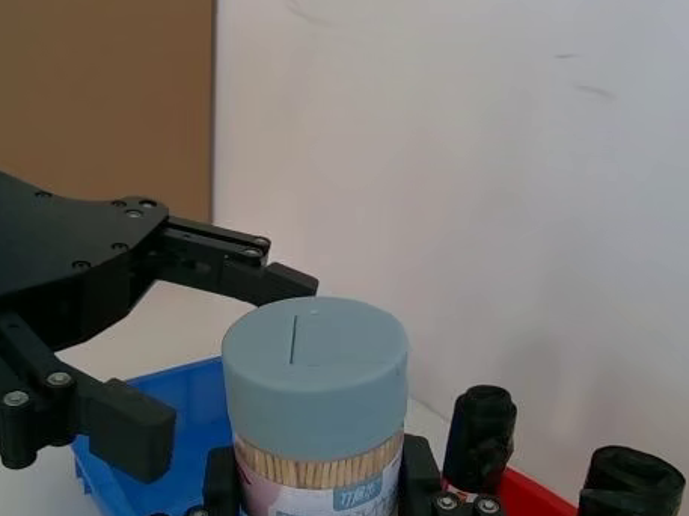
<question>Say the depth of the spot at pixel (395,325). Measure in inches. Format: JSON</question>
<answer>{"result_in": 5.9}</answer>
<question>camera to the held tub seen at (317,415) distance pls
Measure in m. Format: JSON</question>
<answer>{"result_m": 0.129}</answer>
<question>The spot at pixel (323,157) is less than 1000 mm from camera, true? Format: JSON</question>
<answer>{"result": true}</answer>
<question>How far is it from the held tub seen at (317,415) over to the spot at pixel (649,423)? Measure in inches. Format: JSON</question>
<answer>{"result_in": 17.1}</answer>
